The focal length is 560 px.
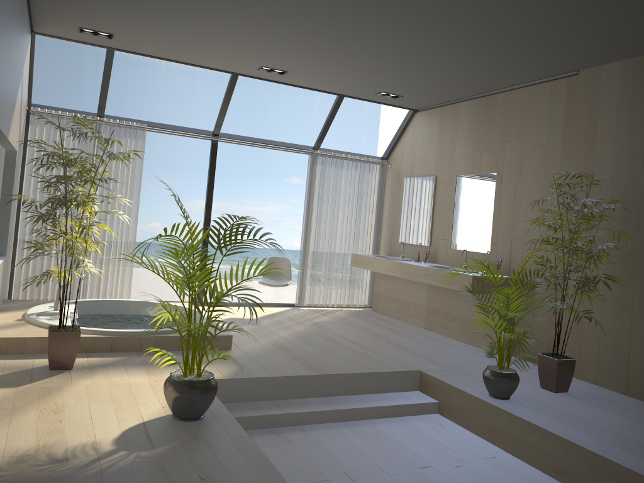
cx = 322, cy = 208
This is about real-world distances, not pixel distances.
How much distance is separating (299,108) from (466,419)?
14.6 m

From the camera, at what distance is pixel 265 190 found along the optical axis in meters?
17.5

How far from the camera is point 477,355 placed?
541 cm

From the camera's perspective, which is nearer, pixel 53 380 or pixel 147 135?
pixel 53 380

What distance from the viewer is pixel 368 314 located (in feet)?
24.0

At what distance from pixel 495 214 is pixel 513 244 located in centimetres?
41

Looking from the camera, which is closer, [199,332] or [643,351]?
[199,332]

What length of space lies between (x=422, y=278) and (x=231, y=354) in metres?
2.40

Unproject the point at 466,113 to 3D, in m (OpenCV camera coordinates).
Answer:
(1.69, -1.10, 6.48)

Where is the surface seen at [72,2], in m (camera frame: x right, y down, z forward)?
(-2.02, -1.67, 4.51)

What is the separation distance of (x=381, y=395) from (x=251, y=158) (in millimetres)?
13637

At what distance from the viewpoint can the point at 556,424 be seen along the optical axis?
3.58 metres

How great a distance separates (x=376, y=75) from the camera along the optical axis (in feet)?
19.4

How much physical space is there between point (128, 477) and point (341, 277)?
5.29 meters

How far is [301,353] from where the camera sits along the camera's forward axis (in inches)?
191

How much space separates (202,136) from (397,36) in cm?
297

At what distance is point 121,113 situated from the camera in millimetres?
16095

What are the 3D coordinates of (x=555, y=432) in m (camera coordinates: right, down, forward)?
(1.43, 1.38, 3.42)

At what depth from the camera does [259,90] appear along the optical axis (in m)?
17.5

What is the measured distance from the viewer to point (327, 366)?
4509 mm

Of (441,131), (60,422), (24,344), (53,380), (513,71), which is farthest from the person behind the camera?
(441,131)

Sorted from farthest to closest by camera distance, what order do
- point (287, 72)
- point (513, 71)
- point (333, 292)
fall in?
point (333, 292) → point (287, 72) → point (513, 71)

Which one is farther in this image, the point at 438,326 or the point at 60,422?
the point at 438,326
